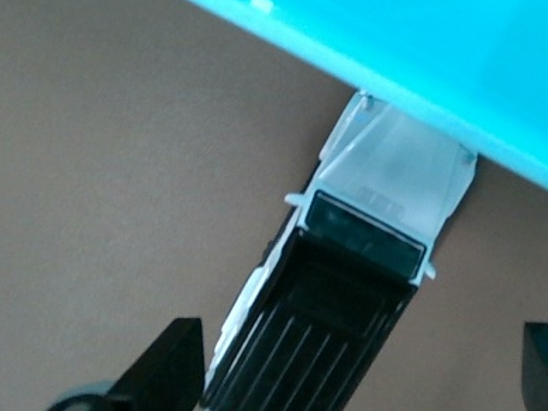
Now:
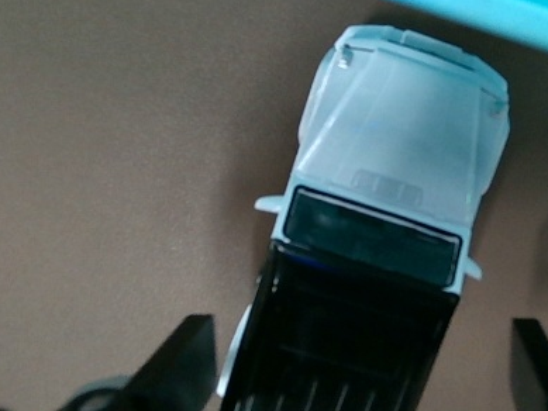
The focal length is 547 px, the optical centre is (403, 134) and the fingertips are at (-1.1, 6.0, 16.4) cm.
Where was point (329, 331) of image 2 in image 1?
[325, 296]
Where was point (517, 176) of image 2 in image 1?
[474, 207]
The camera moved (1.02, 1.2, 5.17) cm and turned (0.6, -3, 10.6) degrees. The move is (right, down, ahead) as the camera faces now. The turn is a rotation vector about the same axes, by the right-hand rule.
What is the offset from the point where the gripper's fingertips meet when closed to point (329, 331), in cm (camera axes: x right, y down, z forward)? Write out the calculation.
Same point in image 1: (325, 296)
Lens distortion: small
With the camera's turn undone = (325, 296) rotated by (-0.6, 3, -10.6) degrees = (385, 310)
Shift in x = 385 − 329 = 56 px
Pixels from centre = 385 − 403 = -18 px
Depth = (focal length × move right − pixels from centre × move ahead) / shift = (547 × 1.02 − (-18) × 5.17) / 56 = (557.94 − (-93.06)) / 56 = 651 / 56 = 11.6 cm
Right of the camera = (x − centre x) × depth / focal length = (329 − 403) × 11.6 / 547 = -1.6 cm
Down from the camera = (y − centre y) × depth / focal length = (331 − 134) × 11.6 / 547 = 4.2 cm
From the fingertips = (right, down, depth) − fingertips = (-1.6, 4.2, 11.6) − (-1.1, 6.0, 16.4) = (-0.5, -1.8, -4.8) cm
Between the fingers? no
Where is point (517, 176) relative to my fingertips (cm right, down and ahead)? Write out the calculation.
Same point in image 1: (474, 207)
Lens distortion: small
With the camera's turn undone = (474, 207) rotated by (-0.6, 3, -10.6) degrees = (516, 196)
Shift in y = 196 − 176 = 20 px
Pixels from centre = 196 − 134 = 62 px
Depth = (focal length × move down − pixels from centre × move ahead) / shift = (547 × 1.2 − 62 × 5.17) / 20 = (656.4 − 320.54) / 20 = 335.86 / 20 = 16.8 cm
Right of the camera = (x − centre x) × depth / focal length = (517 − 403) × 16.8 / 547 = 3.5 cm
Down from the camera = (y − centre y) × depth / focal length = (176 − 134) × 16.8 / 547 = 1.3 cm
From the fingertips = (right, down, depth) − fingertips = (3.5, 1.3, 16.8) − (-1.1, 6.0, 16.4) = (4.6, -4.7, 0.4) cm
Between the fingers? no
